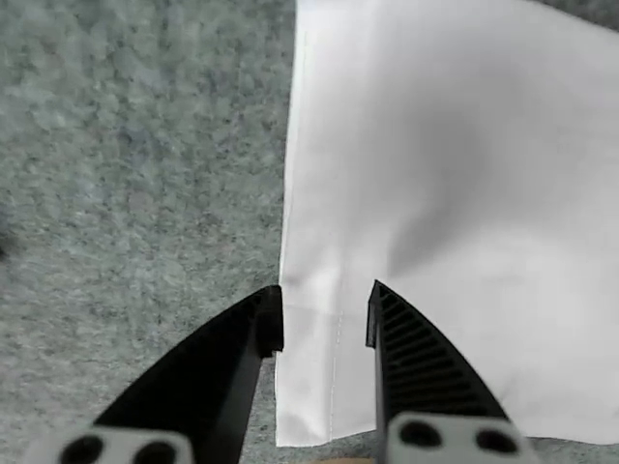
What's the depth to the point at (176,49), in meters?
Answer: 0.099
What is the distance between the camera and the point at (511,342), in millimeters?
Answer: 166
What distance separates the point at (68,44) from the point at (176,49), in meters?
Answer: 0.024
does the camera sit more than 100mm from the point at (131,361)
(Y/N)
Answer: Y.
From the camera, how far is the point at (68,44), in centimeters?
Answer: 9.8
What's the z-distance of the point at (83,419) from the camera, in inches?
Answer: 7.8
